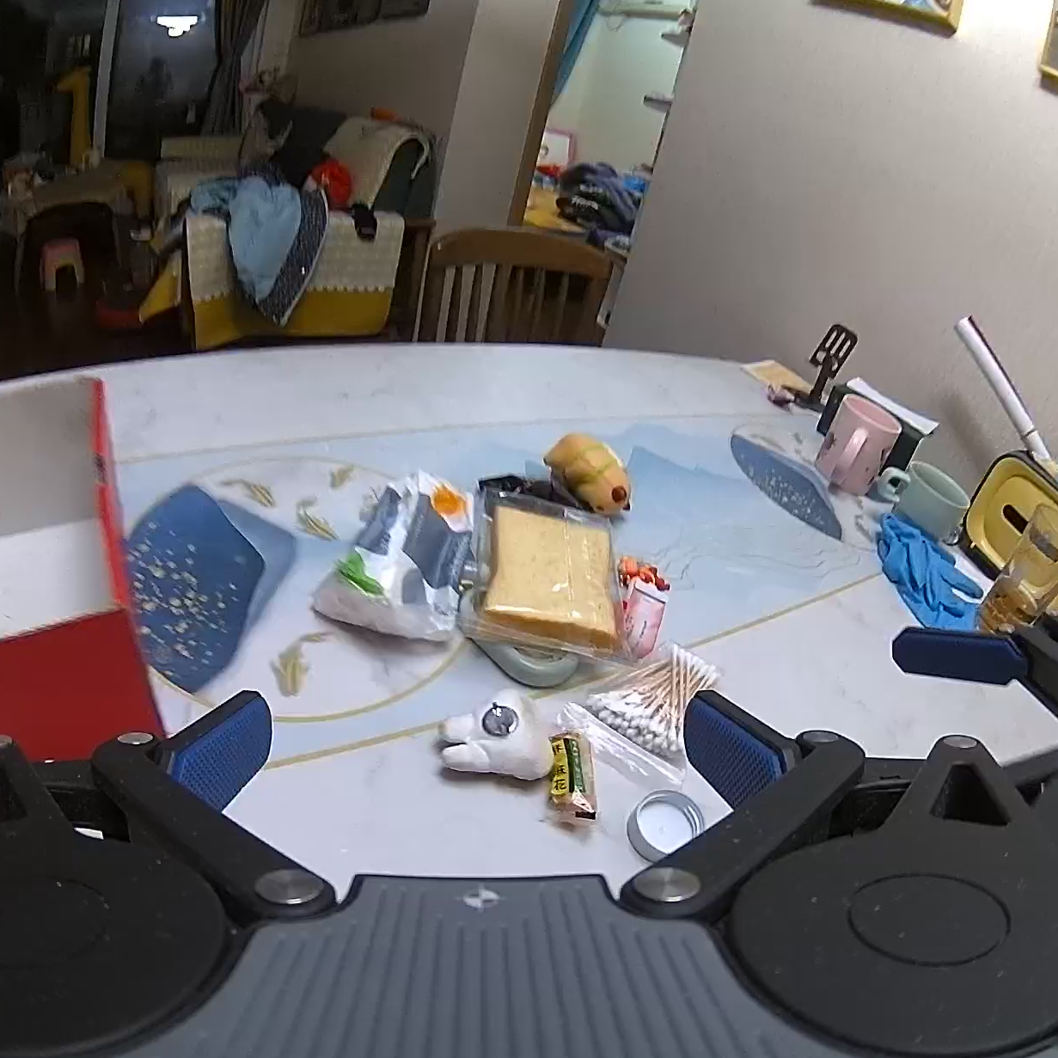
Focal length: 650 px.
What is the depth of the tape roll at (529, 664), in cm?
38.1
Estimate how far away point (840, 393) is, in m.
0.743
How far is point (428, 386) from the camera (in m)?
0.640
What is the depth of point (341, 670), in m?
0.352
